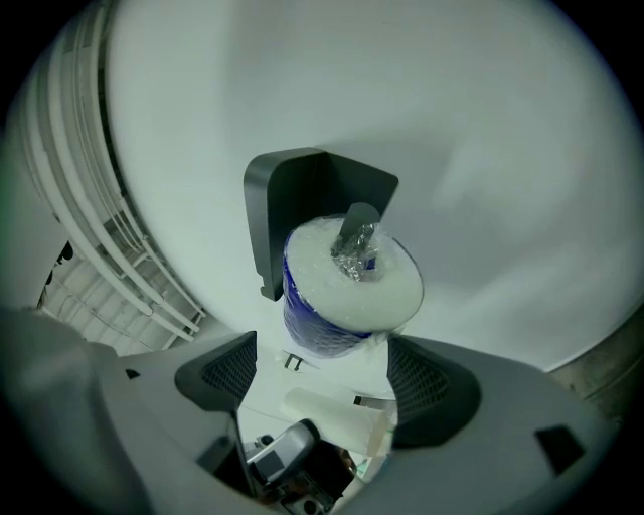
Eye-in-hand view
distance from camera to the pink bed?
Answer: Not in this picture
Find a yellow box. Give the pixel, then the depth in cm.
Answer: Can't see any yellow box
